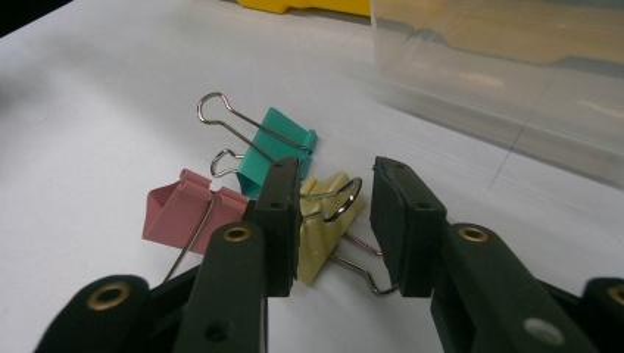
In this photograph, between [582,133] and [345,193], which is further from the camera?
[582,133]

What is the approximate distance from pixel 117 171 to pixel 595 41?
25.2cm

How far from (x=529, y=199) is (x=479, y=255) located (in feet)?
0.271

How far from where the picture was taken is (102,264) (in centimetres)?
14.9

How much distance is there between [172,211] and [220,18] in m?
0.233

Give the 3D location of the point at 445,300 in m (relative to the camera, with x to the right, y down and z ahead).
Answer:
(0.029, 0.027, 0.069)

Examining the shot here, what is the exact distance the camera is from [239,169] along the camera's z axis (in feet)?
0.445

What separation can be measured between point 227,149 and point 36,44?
308mm

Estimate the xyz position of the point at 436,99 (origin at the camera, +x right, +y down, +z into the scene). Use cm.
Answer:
(6.6, -4.1, 16.9)

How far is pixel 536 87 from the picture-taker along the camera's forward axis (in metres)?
0.159

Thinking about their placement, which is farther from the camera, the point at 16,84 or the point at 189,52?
the point at 16,84

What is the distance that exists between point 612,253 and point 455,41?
0.132m

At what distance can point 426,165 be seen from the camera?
0.145 metres

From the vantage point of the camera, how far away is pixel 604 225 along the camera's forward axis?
11.4 cm

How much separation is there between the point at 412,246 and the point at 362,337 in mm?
52

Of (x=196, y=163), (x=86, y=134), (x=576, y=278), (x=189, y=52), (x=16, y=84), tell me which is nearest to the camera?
(x=576, y=278)

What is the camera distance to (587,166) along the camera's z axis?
129 millimetres

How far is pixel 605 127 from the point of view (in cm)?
13.8

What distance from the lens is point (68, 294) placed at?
14.2 centimetres

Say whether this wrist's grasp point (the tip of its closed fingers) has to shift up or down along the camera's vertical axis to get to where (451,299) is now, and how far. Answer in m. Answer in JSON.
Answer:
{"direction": "down", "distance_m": 0.019}

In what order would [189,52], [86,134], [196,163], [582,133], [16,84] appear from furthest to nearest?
[16,84], [189,52], [86,134], [196,163], [582,133]

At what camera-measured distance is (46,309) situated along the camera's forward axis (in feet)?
0.459

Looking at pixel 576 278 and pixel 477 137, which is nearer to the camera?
pixel 576 278

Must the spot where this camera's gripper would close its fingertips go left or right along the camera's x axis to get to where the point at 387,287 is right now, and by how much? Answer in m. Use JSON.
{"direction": "right", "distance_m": 0.019}

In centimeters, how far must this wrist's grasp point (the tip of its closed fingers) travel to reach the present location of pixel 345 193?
0.3

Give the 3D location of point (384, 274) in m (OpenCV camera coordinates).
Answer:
(0.028, 0.037, 0.120)

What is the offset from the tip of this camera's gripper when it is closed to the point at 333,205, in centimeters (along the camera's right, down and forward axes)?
(-0.1, 0.4, 0.4)
